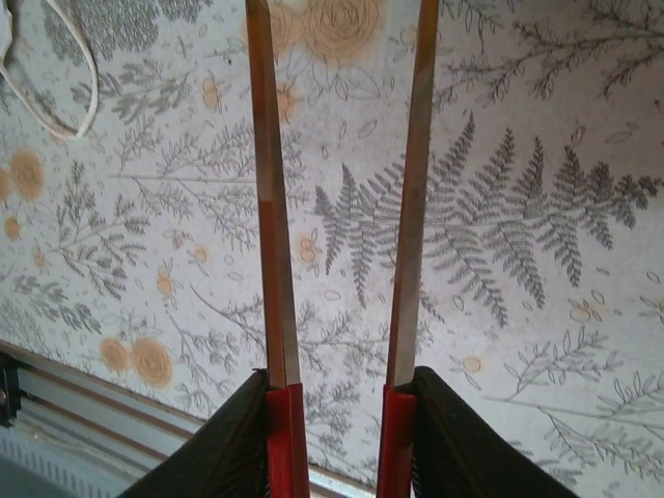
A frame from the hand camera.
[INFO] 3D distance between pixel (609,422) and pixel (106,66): 352 mm
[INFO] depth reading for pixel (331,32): 202 mm
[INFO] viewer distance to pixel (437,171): 195 mm
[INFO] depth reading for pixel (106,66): 263 mm
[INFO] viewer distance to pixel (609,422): 186 mm
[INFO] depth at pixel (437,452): 71 mm
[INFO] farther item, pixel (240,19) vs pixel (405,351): pixel (240,19)
